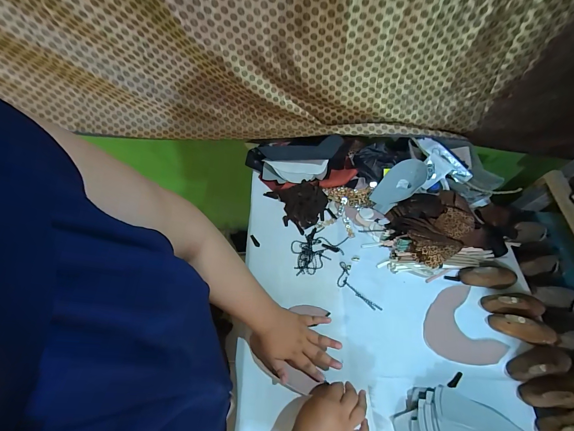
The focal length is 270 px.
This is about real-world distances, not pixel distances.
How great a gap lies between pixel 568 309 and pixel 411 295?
46.2 cm

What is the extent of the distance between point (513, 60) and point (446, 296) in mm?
578

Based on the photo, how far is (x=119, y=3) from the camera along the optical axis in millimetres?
600

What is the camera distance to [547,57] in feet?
2.042

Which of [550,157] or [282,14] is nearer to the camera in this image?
[282,14]

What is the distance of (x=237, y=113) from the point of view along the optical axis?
2.800ft

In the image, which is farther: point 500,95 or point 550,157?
point 550,157

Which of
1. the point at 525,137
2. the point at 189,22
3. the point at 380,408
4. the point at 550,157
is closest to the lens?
the point at 380,408

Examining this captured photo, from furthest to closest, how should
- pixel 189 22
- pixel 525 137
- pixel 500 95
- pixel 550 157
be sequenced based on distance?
pixel 550 157 → pixel 525 137 → pixel 500 95 → pixel 189 22

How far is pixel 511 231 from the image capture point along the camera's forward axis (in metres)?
0.726

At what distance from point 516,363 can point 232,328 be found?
59.0 centimetres

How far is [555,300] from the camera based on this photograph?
0.692m

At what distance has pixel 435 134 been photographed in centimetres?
80.8

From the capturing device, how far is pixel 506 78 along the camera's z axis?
678mm

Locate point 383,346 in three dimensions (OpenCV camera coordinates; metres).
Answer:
(0.206, 0.281, 0.581)

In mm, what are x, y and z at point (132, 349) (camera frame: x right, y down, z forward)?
(-115, 100, 202)

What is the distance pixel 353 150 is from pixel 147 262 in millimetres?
722

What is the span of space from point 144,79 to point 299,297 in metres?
0.726

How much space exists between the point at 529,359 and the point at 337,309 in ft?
1.309

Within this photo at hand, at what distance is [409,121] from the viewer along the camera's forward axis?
777 millimetres

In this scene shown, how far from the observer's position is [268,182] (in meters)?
0.764

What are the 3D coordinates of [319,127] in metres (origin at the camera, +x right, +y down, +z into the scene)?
(0.103, -0.279, 0.856)

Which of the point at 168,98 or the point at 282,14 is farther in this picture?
the point at 168,98
